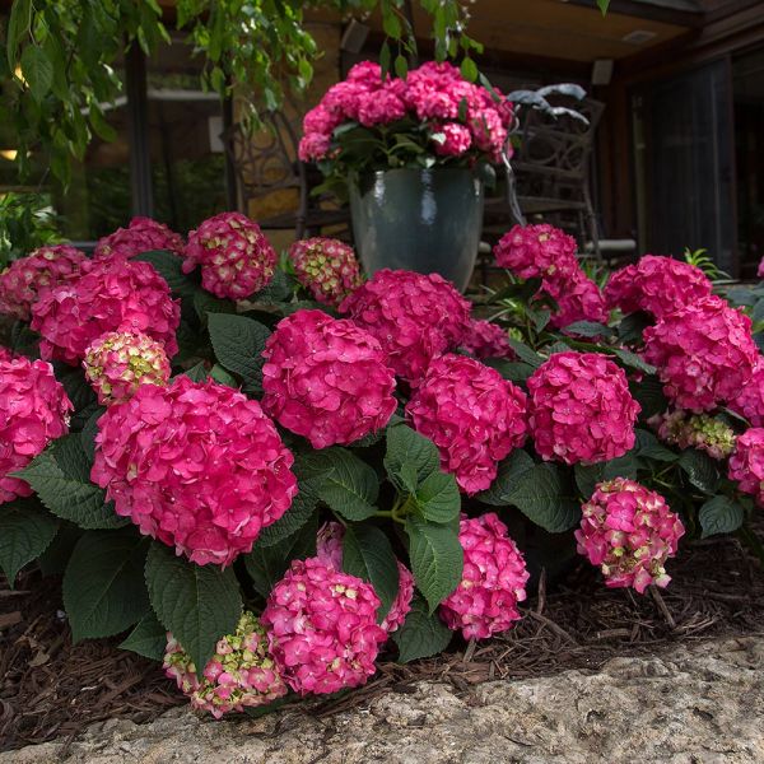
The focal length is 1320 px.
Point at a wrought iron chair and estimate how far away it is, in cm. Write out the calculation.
Location: (551, 175)
Opposite edges: (537, 217), (576, 101)
Size in the image = sqrt((576 - 537)^2 + (217 - 101)^2) = 122 px
Physical size ≈ 45.3 cm
Distance from the camera = focal length * physical size / size in the image = 1320 * 45.3 / 122 = 490.1 cm
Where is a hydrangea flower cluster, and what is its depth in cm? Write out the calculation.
Location: (411, 102)
Opposite edges: (312, 110), (511, 112)
Size in the image = sqrt((511 - 312)^2 + (112 - 110)^2) = 199 px
Physical size ≈ 53.5 cm
Distance from the camera = focal length * physical size / size in the image = 1320 * 53.5 / 199 = 354.9 cm
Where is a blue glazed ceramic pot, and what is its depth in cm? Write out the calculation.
Location: (419, 220)
Opposite edges: (350, 210), (480, 229)
Size in the image = sqrt((480 - 350)^2 + (229 - 210)^2) = 131 px
Physical size ≈ 36.5 cm
Distance from the camera = focal length * physical size / size in the image = 1320 * 36.5 / 131 = 367.8 cm
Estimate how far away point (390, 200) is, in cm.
364.2
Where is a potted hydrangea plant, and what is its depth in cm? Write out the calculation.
Location: (411, 163)
Opposite edges: (376, 64), (460, 288)
Size in the image = sqrt((460 - 376)^2 + (288 - 64)^2) = 239 px
Physical size ≈ 65.8 cm
Distance from the camera = focal length * physical size / size in the image = 1320 * 65.8 / 239 = 363.4 cm
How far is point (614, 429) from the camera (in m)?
2.12
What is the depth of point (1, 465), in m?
1.99
